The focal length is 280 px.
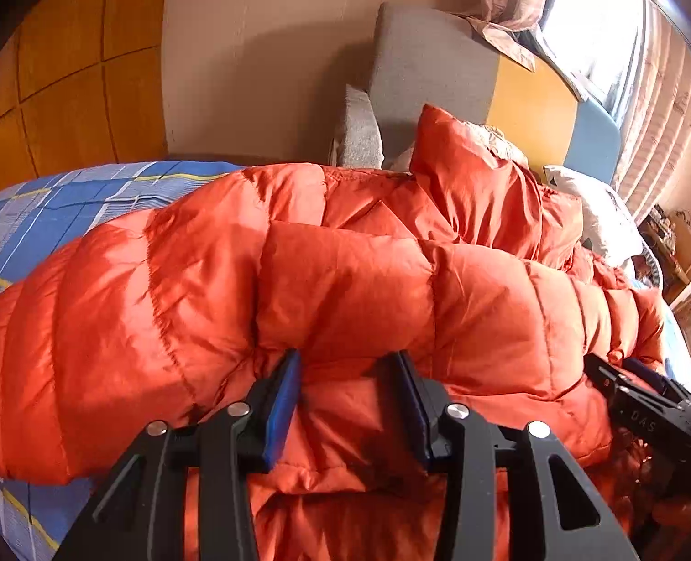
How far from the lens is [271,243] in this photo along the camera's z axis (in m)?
0.121

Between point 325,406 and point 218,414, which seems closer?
point 218,414

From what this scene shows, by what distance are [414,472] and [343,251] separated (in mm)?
88

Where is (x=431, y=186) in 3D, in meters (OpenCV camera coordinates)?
(0.056, -0.061, 0.171)

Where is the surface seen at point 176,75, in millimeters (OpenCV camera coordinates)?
(-742, -917, 826)

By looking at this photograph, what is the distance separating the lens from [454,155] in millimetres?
168

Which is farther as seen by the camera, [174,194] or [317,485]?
[174,194]

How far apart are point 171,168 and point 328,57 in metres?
0.953

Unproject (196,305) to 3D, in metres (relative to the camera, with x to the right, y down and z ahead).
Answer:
(-0.061, 0.010, 0.103)

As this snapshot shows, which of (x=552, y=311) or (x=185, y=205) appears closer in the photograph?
(x=552, y=311)

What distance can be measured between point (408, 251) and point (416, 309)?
2.6 cm

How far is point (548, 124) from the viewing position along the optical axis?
2.111 ft

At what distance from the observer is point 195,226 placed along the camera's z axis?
124 millimetres

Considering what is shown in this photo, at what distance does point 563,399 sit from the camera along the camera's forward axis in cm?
8.7

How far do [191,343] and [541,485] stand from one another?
12.0 cm

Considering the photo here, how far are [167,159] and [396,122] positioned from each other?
1133 millimetres

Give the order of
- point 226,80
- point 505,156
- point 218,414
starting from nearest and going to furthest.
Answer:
1. point 218,414
2. point 505,156
3. point 226,80

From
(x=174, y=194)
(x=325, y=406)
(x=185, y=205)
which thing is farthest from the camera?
(x=174, y=194)

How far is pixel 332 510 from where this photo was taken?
7.2cm

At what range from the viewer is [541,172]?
63.1cm

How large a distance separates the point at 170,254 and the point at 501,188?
0.691 feet

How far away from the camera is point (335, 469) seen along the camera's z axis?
78mm

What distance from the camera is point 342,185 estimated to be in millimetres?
179
